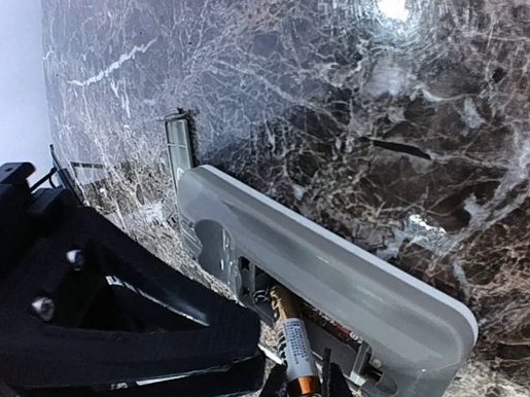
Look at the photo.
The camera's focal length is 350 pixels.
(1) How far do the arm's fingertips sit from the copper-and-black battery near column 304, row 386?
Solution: 6 millimetres
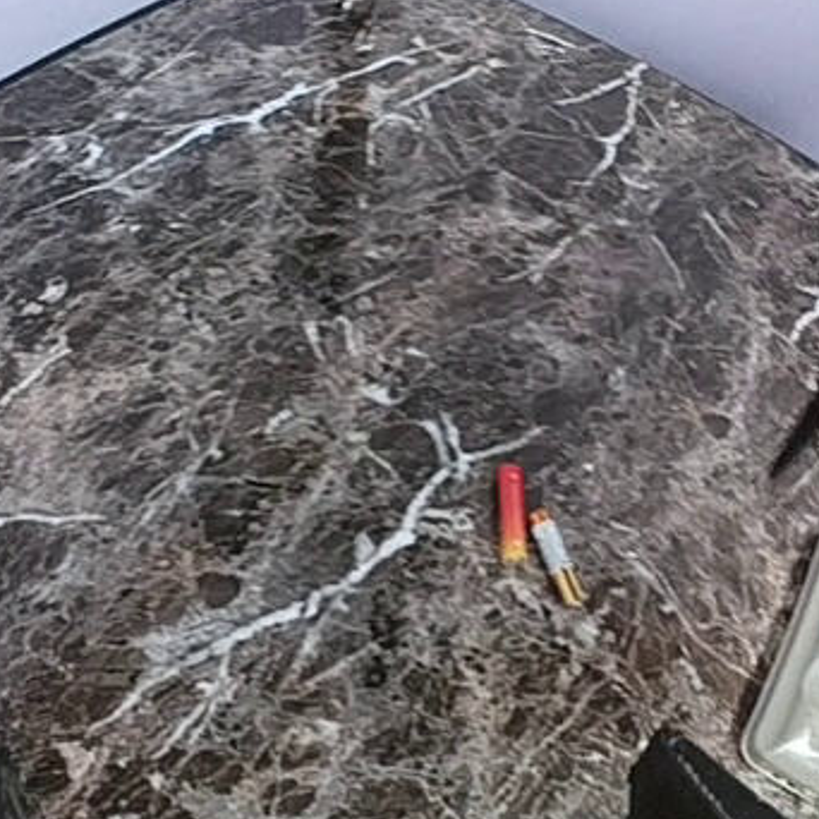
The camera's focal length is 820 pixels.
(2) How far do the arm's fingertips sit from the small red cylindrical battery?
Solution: 254 millimetres
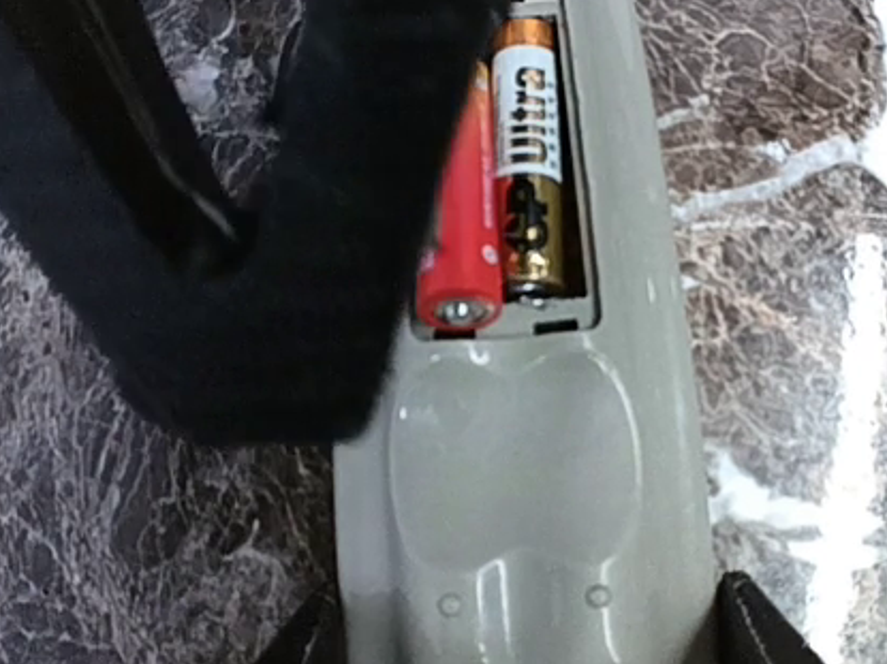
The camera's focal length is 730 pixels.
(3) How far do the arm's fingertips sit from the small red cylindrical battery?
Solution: 49 millimetres
